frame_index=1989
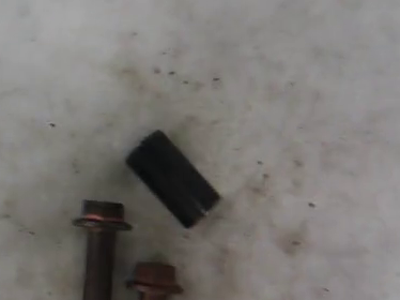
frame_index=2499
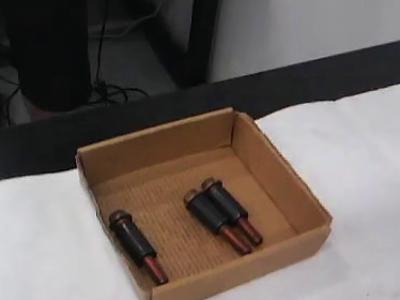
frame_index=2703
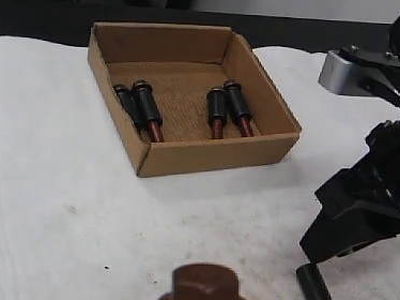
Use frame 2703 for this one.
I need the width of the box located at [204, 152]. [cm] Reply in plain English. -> 16.7 cm, roughly.
